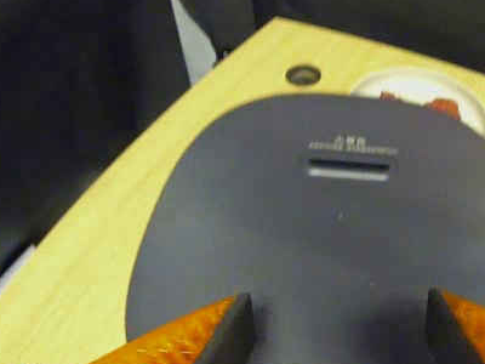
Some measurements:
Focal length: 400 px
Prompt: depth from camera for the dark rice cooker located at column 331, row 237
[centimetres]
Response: Approx. 20.3 centimetres.

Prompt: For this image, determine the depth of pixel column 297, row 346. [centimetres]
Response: Approx. 17.1 centimetres.

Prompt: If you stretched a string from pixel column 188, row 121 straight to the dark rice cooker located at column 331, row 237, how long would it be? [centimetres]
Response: Approx. 39.9 centimetres.

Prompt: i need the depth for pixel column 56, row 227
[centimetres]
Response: Approx. 47.0 centimetres.

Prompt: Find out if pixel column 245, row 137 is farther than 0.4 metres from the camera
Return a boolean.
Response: False

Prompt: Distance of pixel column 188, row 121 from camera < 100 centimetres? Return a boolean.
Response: True

